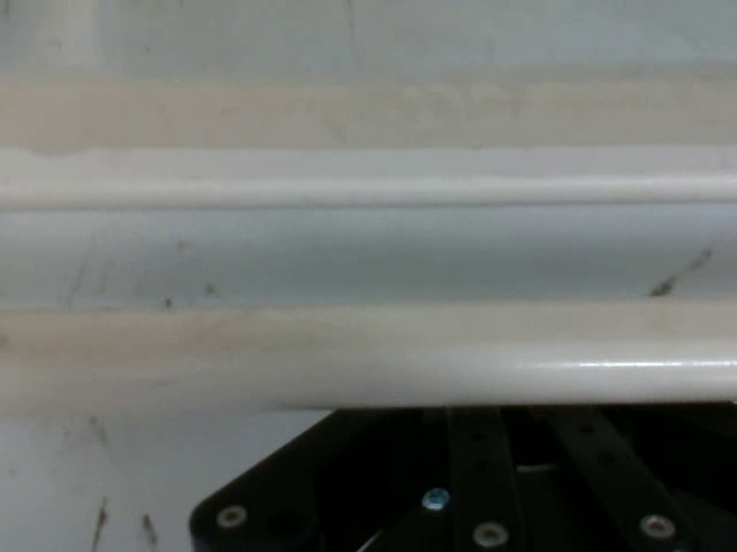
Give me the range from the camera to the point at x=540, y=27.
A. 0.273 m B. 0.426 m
A. 0.273 m
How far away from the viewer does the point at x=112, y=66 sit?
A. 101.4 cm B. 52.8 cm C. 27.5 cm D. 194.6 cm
C. 27.5 cm
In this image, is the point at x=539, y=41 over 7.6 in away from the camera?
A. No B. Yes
B. Yes
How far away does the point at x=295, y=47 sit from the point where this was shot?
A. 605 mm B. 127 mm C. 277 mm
C. 277 mm
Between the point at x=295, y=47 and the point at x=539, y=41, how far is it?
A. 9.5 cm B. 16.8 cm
A. 9.5 cm
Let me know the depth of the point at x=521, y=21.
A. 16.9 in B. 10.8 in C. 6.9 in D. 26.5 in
B. 10.8 in
